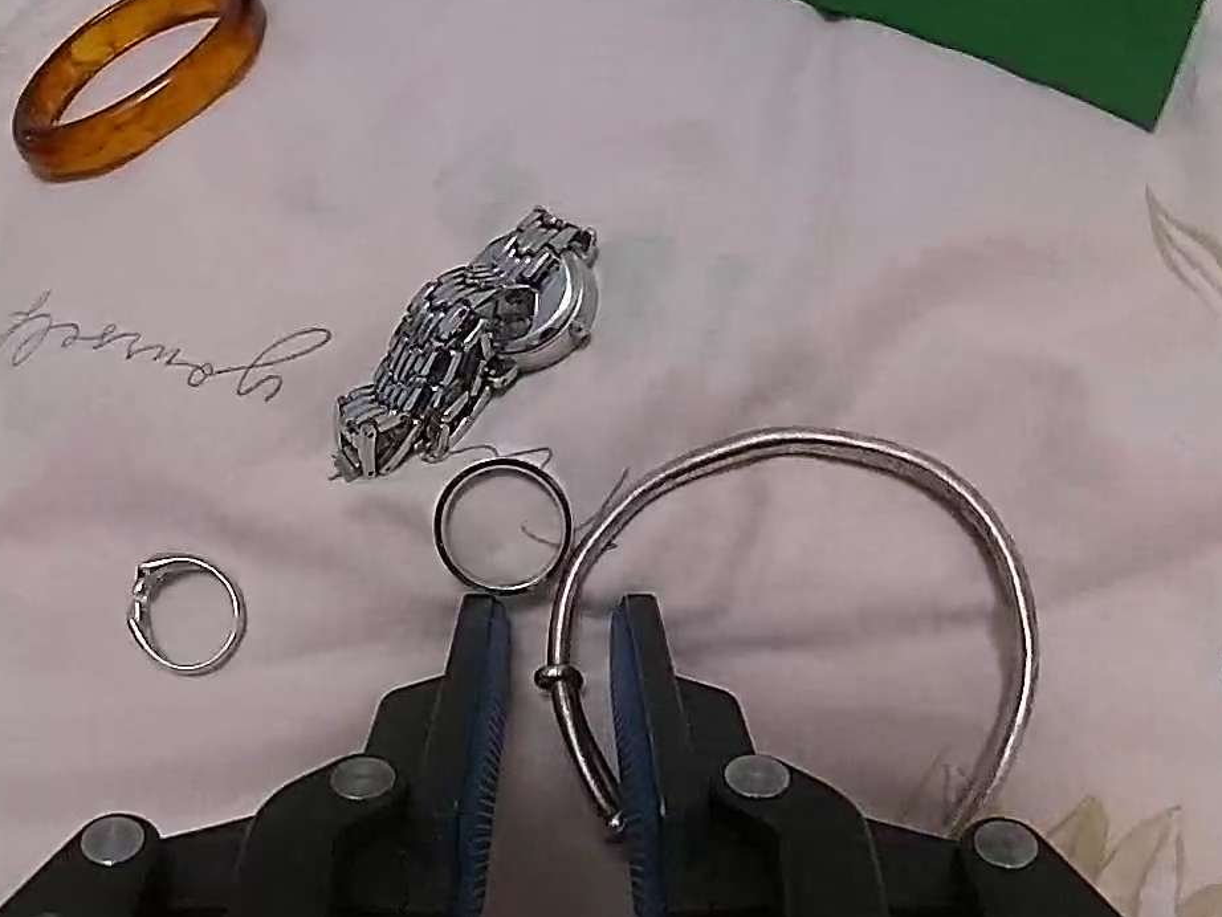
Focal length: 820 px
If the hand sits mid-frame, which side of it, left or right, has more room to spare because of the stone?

right

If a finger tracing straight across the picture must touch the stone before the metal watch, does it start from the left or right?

left

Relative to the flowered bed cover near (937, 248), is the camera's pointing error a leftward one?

yes

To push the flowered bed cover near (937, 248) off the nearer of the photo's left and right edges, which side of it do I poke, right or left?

left

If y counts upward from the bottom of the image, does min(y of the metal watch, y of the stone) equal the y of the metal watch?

no

